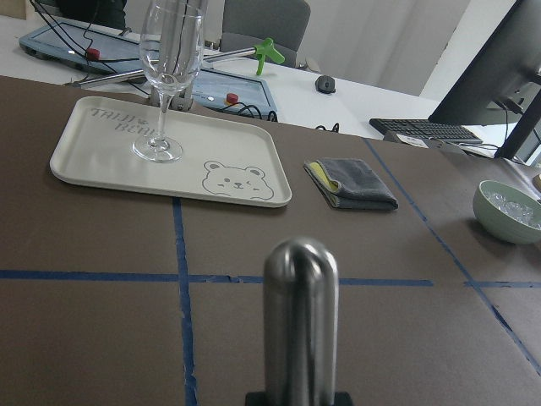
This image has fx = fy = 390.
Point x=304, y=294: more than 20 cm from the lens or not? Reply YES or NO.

NO

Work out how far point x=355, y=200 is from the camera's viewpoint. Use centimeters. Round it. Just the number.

60

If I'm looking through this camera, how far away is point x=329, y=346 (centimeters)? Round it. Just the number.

11

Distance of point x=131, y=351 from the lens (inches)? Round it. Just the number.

13

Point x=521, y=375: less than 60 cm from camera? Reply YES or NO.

YES

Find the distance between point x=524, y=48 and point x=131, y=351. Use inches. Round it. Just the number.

40

